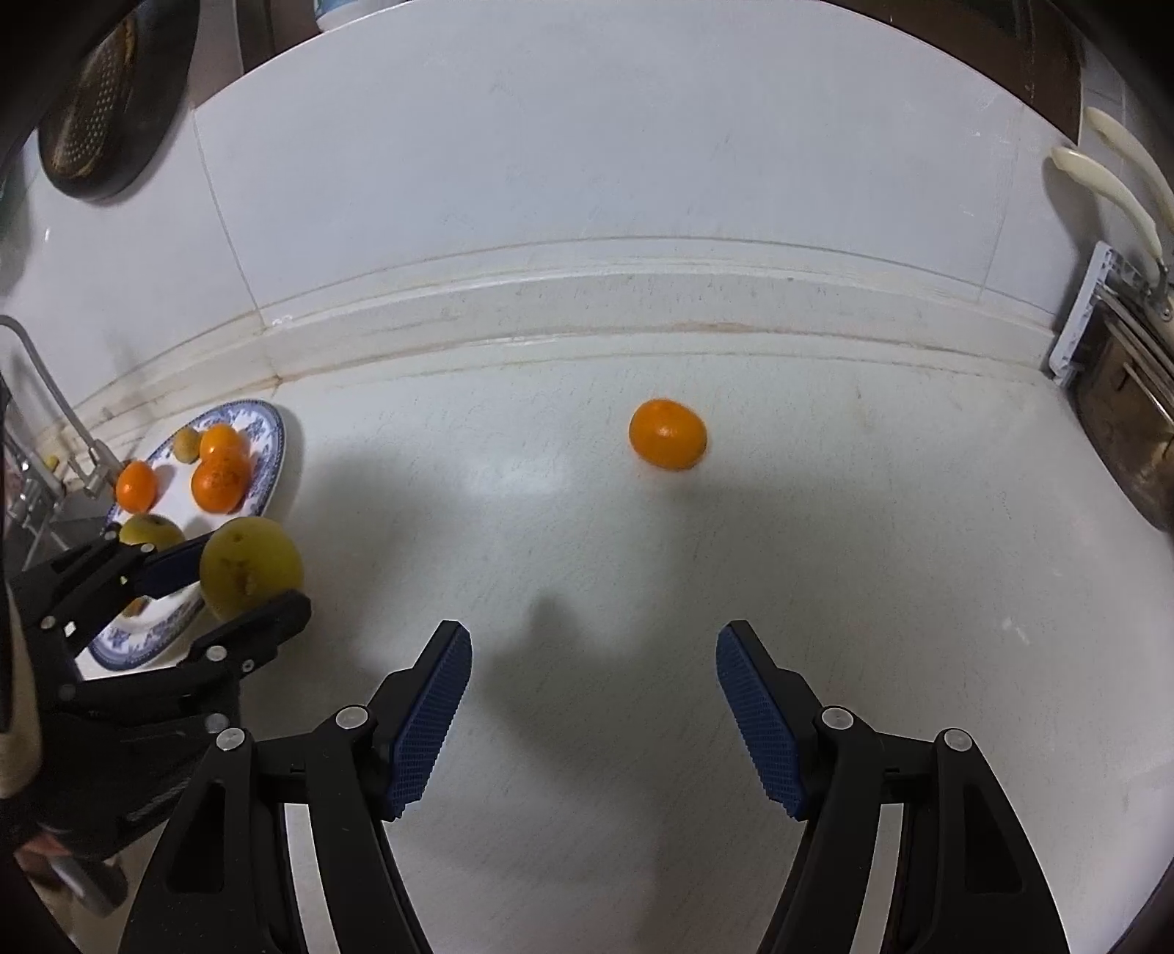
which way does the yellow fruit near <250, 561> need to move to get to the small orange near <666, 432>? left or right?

right

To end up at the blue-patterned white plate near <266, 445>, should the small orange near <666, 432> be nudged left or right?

left

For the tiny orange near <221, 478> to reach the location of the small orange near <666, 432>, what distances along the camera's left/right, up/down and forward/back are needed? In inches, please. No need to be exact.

9 right / 1 up / 0 forward

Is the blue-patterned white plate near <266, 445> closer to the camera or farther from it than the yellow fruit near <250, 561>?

farther

